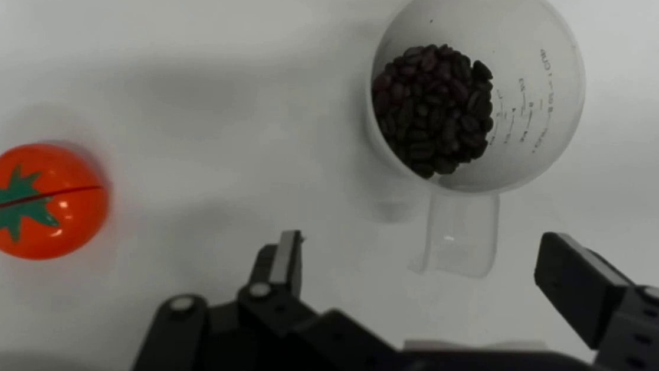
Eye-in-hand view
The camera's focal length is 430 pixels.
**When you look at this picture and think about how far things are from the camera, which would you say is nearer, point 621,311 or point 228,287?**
point 621,311

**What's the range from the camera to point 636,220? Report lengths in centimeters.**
25.7 cm

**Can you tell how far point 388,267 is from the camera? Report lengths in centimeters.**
25.9 cm

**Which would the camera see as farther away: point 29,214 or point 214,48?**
point 214,48

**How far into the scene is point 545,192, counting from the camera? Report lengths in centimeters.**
25.9 cm

